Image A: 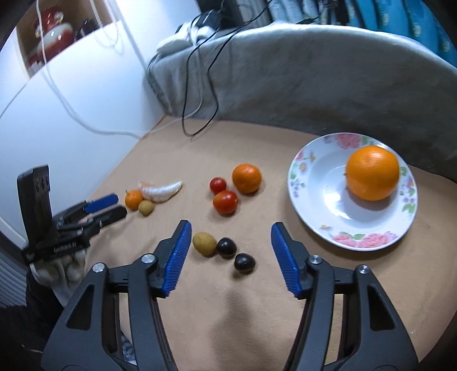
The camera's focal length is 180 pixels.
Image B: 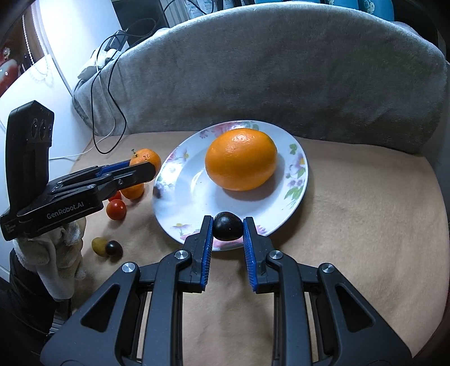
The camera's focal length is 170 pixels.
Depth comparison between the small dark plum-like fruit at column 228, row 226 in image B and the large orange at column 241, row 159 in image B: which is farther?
The large orange is further.
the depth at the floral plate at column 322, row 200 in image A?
Depth: 19.9 cm.
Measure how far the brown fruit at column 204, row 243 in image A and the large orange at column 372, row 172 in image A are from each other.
The distance is about 20.5 cm.
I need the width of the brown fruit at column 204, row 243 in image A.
About 3.3 cm across.
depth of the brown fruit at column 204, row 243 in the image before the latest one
That's 19.1 cm.
